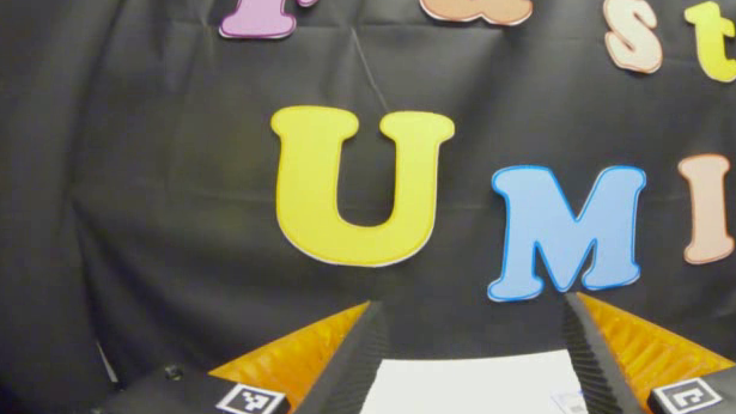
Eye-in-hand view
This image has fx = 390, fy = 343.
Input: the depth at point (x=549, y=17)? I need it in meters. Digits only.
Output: 0.695
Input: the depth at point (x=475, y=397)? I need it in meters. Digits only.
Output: 0.514
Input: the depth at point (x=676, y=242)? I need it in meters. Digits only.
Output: 0.679
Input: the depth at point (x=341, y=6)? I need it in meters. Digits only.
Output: 0.733
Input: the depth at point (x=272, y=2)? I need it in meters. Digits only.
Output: 0.733
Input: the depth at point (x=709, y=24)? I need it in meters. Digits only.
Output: 0.640
